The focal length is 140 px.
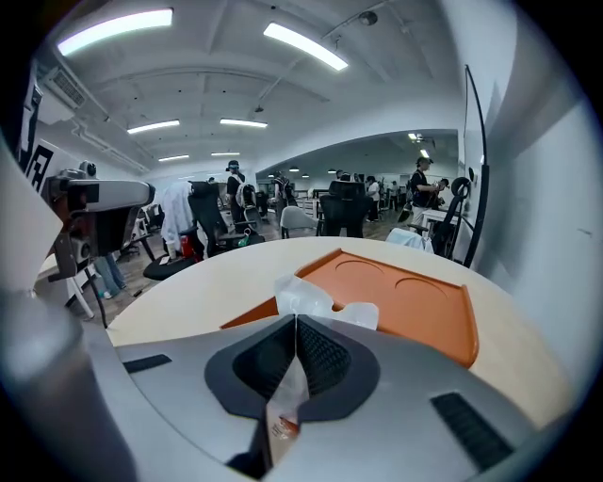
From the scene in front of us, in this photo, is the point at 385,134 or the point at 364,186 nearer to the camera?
the point at 364,186

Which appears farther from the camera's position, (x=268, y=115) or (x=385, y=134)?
(x=268, y=115)

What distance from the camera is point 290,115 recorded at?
349.0cm

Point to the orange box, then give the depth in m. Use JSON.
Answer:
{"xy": [404, 302], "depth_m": 0.158}

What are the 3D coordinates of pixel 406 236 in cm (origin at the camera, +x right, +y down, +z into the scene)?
(84.2, -4.9, 96.1)

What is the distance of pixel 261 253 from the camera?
0.50 m

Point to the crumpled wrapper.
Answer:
(310, 296)

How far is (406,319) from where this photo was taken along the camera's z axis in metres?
0.13

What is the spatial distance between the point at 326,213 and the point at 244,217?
4.732 feet

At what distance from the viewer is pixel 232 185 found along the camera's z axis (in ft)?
6.91

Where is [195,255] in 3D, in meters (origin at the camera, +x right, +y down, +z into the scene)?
(-0.958, 0.116, 1.140)

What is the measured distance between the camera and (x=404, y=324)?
12.8 centimetres

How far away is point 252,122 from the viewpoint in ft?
9.05

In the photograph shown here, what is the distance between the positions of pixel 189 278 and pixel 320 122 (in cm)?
427.2

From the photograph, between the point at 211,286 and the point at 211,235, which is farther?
the point at 211,235

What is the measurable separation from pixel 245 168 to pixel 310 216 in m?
5.21

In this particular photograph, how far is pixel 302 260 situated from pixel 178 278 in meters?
0.39

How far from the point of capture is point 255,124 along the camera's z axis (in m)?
2.86

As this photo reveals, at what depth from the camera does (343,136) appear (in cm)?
271.9
